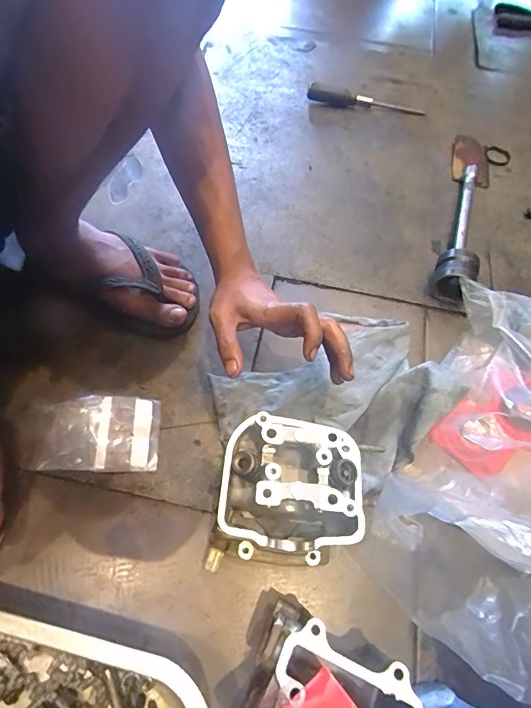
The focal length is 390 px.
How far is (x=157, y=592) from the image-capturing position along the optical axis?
0.365 meters

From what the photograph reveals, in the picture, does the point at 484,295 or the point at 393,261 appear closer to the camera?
the point at 484,295

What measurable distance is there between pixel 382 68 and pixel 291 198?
15.90 inches

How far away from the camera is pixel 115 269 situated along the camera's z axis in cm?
45.4

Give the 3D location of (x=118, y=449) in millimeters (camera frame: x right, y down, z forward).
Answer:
(-149, 96, 399)

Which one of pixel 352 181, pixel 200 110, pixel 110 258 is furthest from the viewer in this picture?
pixel 352 181

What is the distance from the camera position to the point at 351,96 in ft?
2.372

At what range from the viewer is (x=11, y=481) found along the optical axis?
1.289 ft

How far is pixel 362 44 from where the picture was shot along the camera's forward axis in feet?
3.000

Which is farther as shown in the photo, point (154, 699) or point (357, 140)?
point (357, 140)

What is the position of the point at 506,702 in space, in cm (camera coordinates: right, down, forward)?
(18.7, 27.1, 30.5)

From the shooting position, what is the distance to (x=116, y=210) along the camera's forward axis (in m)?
0.586

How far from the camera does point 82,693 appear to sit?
1.055 ft

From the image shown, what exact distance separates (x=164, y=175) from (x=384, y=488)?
0.543 meters

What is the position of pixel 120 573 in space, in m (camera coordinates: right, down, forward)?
(-0.136, 0.205, 0.368)

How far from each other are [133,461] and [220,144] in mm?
335

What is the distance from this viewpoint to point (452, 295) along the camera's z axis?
0.505 m

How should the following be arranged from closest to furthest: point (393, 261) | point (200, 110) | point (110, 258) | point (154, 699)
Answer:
point (154, 699)
point (200, 110)
point (110, 258)
point (393, 261)

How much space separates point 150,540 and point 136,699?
118mm

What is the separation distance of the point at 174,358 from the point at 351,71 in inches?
28.67

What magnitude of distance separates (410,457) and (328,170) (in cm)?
47.7

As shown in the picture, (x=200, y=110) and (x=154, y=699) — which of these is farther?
(x=200, y=110)

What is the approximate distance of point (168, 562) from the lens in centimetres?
37.7
